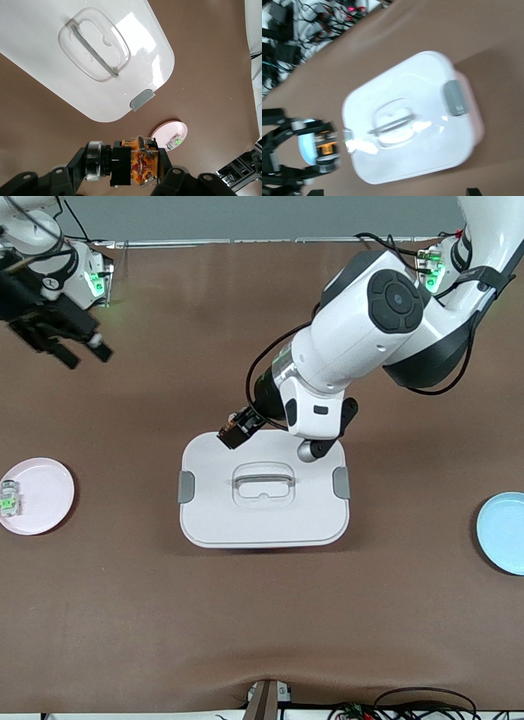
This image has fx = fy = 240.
The orange switch at pixel (326, 144) — how far ahead of the fingertips along the approach axis?
Answer:
Moving straight along its axis, the tool tip reaches the level of the orange switch at pixel (326, 144) after 171 millimeters.
How far should you strafe to line up with the orange switch at pixel (326, 144)?
Answer:
Compared with the fingertips, the orange switch at pixel (326, 144) sits off to the side by 106 millimeters left.
